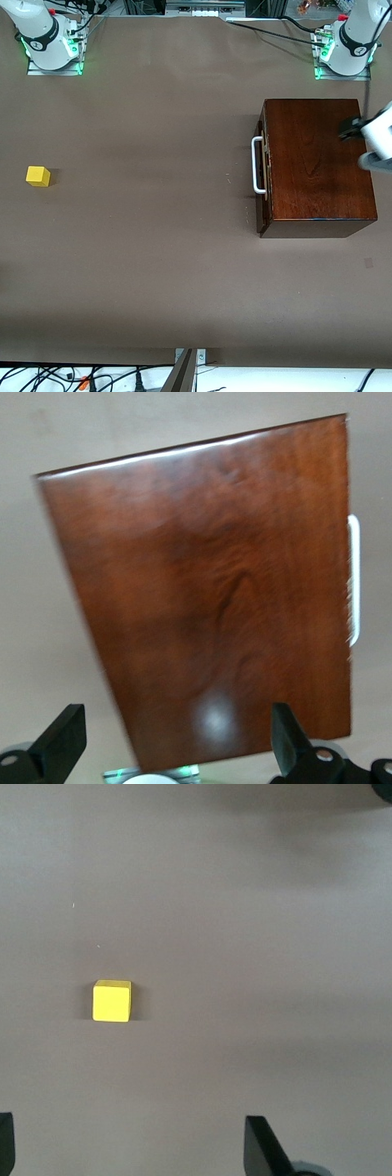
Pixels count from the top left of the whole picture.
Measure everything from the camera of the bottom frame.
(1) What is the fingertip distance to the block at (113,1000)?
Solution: About 38.1 cm from the block at (113,1000).
